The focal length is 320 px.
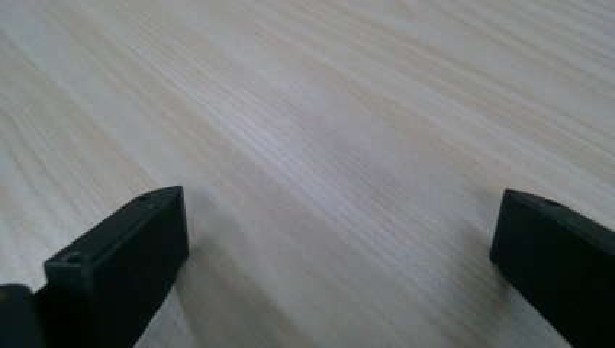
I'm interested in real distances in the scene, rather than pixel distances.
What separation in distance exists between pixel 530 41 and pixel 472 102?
1.92 inches

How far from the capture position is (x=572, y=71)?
13.3 centimetres

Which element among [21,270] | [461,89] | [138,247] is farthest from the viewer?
[461,89]

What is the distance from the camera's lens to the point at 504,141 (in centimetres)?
11.8

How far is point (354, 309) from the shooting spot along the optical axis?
9.3cm

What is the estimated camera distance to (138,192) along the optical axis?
10.9 cm

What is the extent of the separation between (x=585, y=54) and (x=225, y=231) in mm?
168

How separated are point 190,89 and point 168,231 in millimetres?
75

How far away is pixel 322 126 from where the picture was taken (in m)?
0.12

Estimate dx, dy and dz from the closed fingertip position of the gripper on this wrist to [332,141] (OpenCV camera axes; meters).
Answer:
(0.001, -0.019, 0.006)

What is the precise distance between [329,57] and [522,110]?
0.08m

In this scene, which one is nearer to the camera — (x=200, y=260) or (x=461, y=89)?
(x=200, y=260)

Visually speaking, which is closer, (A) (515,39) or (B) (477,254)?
(B) (477,254)

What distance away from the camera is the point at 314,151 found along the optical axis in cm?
11.6

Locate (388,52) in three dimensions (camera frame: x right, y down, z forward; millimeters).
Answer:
(36, -53, 138)

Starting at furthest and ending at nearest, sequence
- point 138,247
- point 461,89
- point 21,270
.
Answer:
point 461,89, point 21,270, point 138,247

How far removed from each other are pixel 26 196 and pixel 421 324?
13.6 cm

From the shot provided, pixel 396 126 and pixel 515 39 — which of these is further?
pixel 515 39

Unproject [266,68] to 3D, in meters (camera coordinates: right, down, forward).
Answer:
(-0.017, -0.045, 0.134)

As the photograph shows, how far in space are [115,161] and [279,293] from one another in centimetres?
7.6

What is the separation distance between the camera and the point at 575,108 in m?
0.12

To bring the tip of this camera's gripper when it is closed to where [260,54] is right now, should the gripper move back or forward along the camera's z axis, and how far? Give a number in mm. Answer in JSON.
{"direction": "forward", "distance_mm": 26}

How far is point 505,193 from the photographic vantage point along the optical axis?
0.265 feet

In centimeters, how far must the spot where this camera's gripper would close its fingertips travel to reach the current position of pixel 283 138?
2.7

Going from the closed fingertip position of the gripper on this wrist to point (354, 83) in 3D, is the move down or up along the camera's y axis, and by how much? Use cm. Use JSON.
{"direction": "up", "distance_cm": 4.4}

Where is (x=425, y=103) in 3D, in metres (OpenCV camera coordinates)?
(0.047, -0.028, 0.126)

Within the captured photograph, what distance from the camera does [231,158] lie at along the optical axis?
115mm
